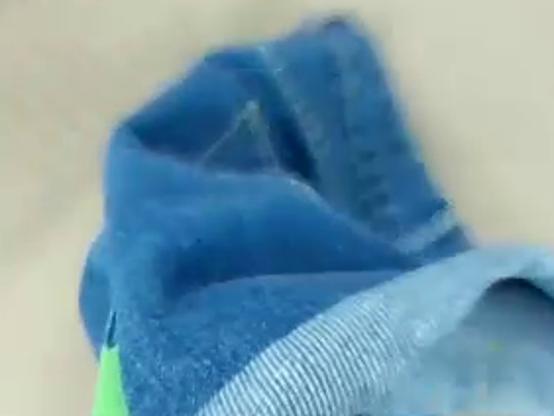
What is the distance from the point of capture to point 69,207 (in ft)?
1.393

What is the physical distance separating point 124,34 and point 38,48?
0.185 feet

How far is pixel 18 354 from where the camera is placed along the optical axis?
0.433m

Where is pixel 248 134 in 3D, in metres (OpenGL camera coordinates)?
(-0.015, 0.041, -0.393)

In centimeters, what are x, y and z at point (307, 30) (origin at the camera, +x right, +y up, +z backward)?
(1.9, 10.3, -40.5)

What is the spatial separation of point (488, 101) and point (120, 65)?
0.221 metres

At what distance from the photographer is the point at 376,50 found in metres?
0.406

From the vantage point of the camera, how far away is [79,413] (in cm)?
43.5

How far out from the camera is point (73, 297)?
429 millimetres

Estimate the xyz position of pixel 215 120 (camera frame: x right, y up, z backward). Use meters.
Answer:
(-0.033, 0.048, -0.386)

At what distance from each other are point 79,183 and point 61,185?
0.038ft

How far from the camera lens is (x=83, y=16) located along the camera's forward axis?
41.5 cm

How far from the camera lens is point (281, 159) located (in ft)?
1.315

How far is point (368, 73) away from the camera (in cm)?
39.8

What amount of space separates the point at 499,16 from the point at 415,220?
134 millimetres

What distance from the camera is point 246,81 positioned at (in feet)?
1.285

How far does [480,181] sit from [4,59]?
30.2 cm
